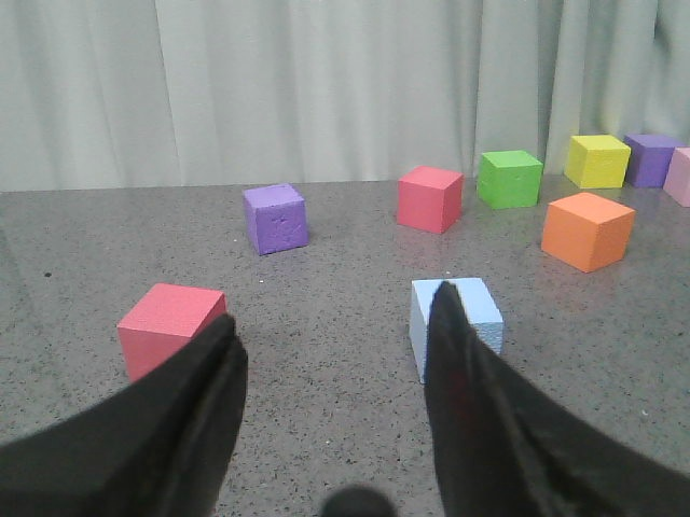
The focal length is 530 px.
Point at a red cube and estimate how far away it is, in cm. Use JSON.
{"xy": [429, 193], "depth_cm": 63.1}
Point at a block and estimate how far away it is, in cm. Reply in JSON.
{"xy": [170, 312], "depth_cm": 41.1}
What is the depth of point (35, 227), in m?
0.691
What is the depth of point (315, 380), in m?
0.428
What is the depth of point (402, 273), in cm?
57.1
